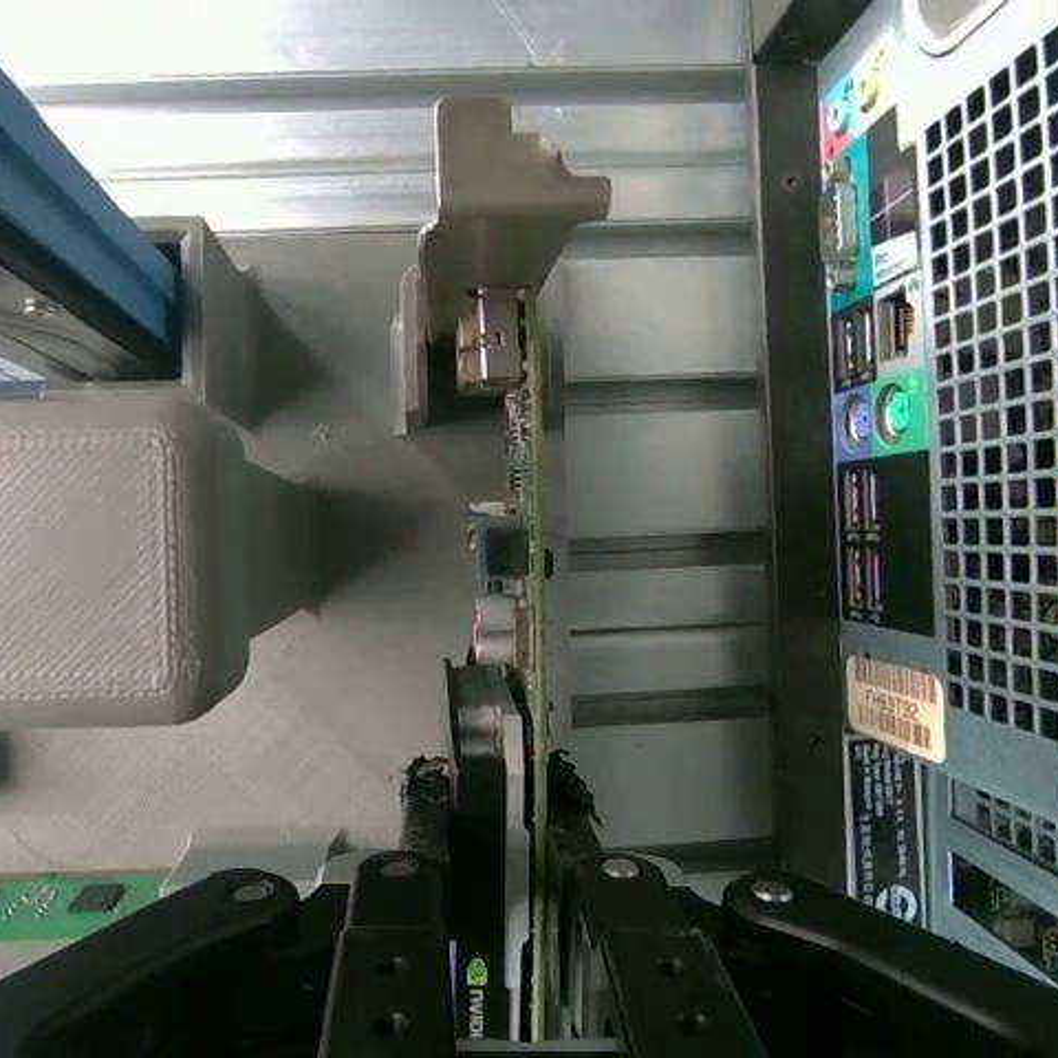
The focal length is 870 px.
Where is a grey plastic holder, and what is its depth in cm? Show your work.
Pixel: (38, 563)
Endpoints: (93, 388), (107, 725)
Size in pixels = √((107 − 93)² + (725 − 388)²) = 337 px
Real size ≈ 2.9 cm
Depth = focal length × real size ÷ size in pixels = 870 × 2.9 ÷ 337 = 7.5 cm
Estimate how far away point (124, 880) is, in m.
0.207
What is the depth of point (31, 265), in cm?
11.7
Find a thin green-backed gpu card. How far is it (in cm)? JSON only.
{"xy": [512, 640], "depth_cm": 15.2}
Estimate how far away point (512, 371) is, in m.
0.142
